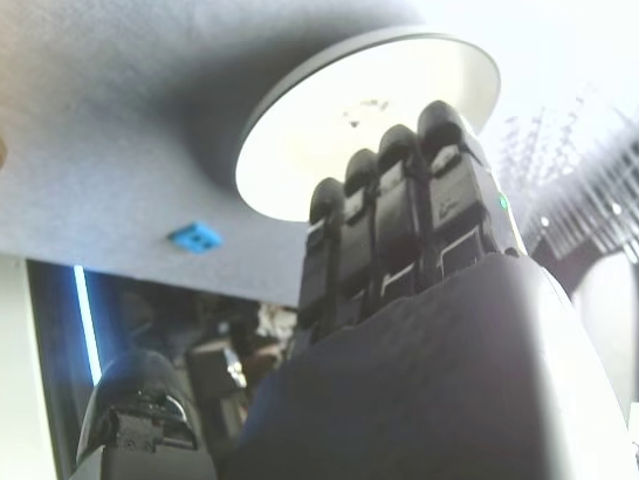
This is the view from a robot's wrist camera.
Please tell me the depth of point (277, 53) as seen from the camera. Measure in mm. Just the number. 206
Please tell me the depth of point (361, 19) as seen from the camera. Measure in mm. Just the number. 205
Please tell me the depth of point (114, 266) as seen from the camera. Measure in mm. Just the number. 350
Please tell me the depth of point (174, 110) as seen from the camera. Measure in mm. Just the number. 217
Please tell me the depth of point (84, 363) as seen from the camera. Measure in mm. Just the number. 528
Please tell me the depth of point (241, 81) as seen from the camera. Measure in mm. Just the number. 215
